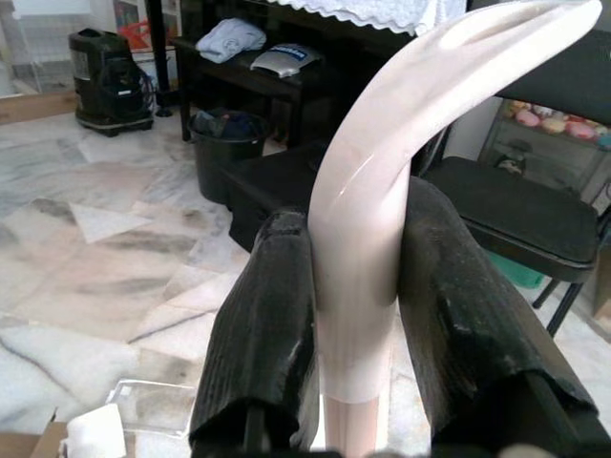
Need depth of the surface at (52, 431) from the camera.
64.2 cm.
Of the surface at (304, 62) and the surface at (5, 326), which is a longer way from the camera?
The surface at (304, 62).
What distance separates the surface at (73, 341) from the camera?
88.4 cm.
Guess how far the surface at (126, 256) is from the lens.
112.2 cm.
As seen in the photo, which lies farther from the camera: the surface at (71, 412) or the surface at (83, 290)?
The surface at (83, 290).
